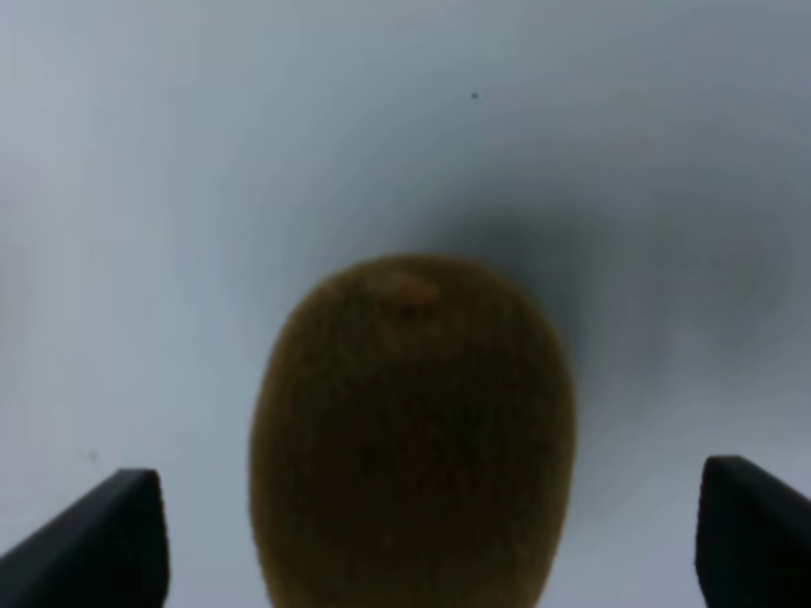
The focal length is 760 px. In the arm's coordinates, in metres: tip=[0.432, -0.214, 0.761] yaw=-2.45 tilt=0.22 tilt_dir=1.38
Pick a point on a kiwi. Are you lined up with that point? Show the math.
Kiwi: at (412, 432)
Spot straight below the gripper: (432, 504)
Error right in the image ≈ -0.003 m
Error up in the image ≈ 0.012 m
Image right, in the arm's axes = (cos(yaw), sin(yaw)) = (cos(-2.45), sin(-2.45)) = (-0.770, -0.638)
Image up, in the arm's axes = (-sin(yaw), cos(yaw)) = (0.638, -0.770)
Move = error right × image right + error up × image up = -0.003 × (-0.770, -0.638) + 0.012 × (0.638, -0.770) = (0.010, -0.007) m
Goal = tip + move = (0.432, -0.214) + (0.010, -0.007) = (0.442, -0.221) m
Length of the move = √(0.010² + (-0.007)²) = 0.012 m
Lined up (within 0.02 m)? 0.012 < 0.02, so yes
